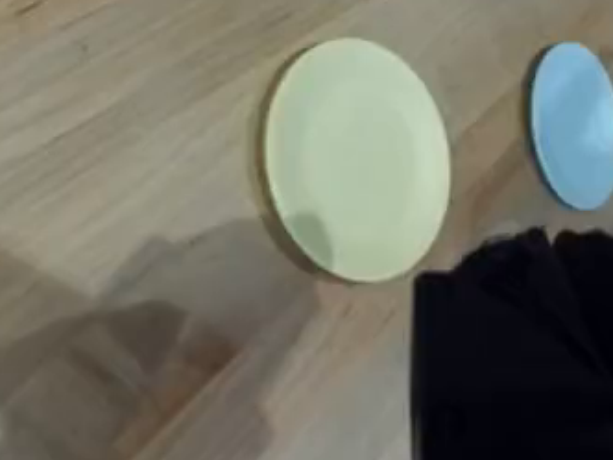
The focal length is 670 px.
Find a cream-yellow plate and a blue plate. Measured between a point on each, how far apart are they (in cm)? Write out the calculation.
Cream-yellow plate: at (355, 139), depth ≈ 32.1 cm
Blue plate: at (576, 124), depth ≈ 46.2 cm
Gap in the image plane ≈ 14.5 cm
Depth gap = 46.2 - 32.1 = 14.1 cm
Straight-line distance = sqrt(gap in the image plane^2 + depth gap^2) = sqrt(14.5^2 + 14.1^2) = 20.2 cm
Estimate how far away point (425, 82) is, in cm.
36.4
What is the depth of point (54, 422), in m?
0.220
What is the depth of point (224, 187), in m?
0.272
